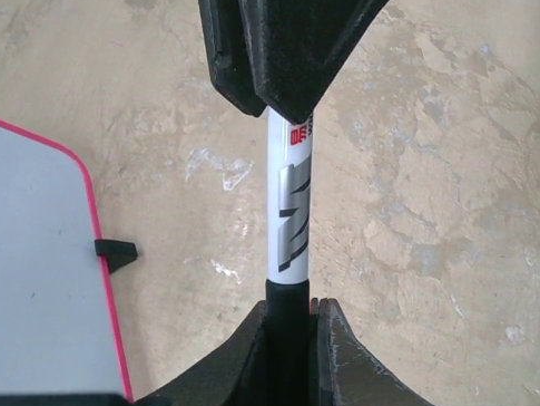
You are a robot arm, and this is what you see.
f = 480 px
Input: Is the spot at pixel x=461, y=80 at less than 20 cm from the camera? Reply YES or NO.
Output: NO
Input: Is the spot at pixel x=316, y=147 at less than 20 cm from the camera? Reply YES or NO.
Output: NO
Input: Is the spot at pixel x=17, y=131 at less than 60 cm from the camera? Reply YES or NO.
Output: YES
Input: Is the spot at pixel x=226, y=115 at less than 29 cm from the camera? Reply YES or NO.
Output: NO
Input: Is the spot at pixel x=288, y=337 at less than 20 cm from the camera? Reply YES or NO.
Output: YES
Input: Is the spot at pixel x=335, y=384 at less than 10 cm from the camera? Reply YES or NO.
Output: YES
